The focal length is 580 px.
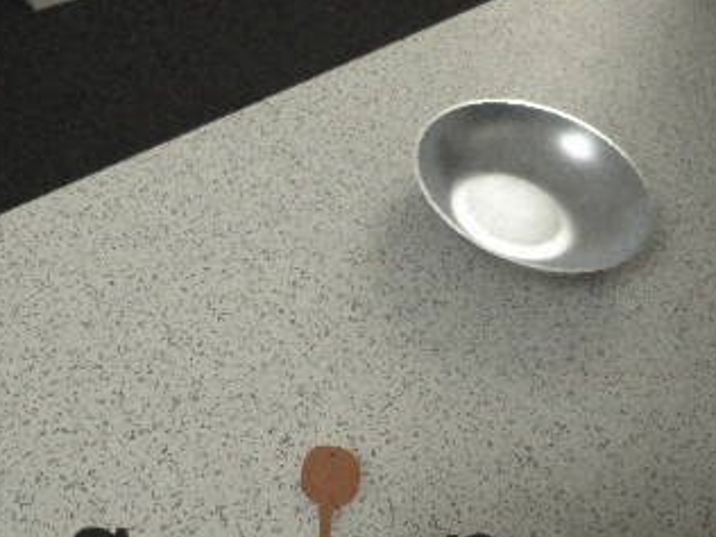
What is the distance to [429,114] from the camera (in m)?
0.450

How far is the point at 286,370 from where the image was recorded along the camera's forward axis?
0.296m

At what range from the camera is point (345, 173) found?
15.55 inches

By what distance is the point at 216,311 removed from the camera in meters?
0.310

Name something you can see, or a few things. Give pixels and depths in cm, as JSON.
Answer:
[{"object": "key", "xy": [329, 490], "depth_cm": 25.9}, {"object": "bowl", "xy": [533, 186], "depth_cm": 41.3}]

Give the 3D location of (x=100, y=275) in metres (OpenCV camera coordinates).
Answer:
(-0.144, 0.003, 0.310)

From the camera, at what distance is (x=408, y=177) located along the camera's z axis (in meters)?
0.403

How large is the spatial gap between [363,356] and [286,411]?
0.173 feet

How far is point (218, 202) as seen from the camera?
0.359 meters

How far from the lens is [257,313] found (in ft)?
1.029

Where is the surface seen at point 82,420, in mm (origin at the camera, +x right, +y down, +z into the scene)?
(-131, 72, 259)

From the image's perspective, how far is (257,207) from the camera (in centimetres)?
36.2
